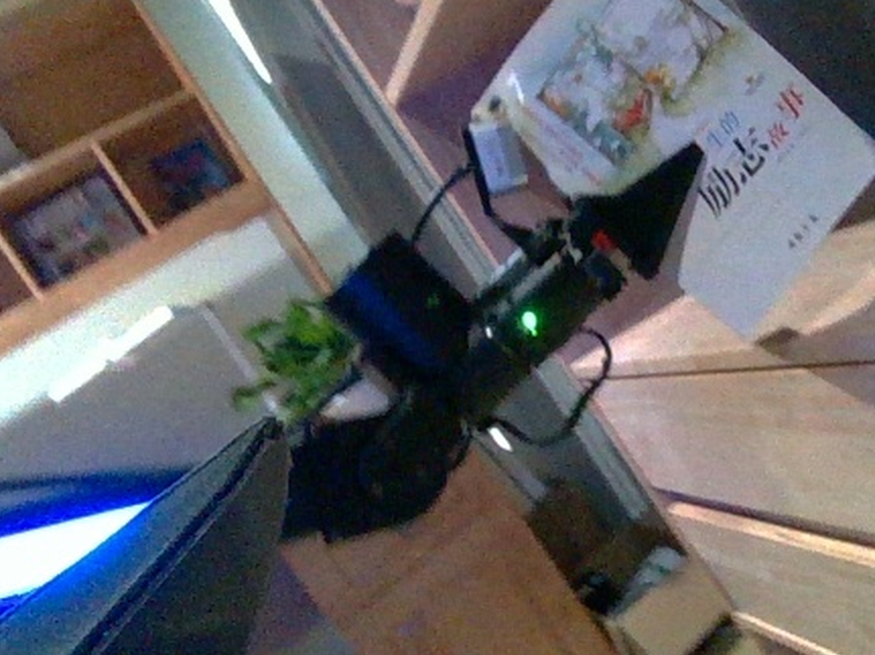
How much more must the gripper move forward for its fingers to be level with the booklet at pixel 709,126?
Approximately 36.3 centimeters.
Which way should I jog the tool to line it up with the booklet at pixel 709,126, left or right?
Right.
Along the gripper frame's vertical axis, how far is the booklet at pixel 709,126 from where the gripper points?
9.2 centimeters down.
